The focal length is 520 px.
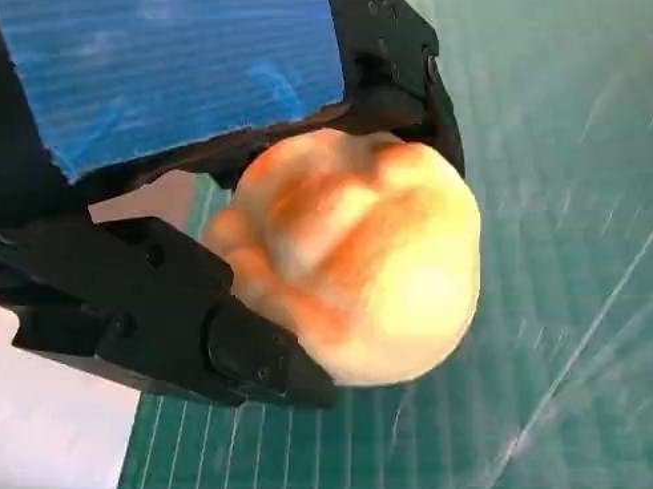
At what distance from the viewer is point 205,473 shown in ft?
0.60

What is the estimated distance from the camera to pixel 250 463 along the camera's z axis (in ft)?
0.59

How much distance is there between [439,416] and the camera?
171 mm

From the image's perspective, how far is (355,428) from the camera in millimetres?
177

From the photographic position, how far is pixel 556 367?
0.17 metres

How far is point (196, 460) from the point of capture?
18.8cm

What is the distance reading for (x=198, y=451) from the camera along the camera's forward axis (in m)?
0.19

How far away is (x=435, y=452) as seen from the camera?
16.5 cm
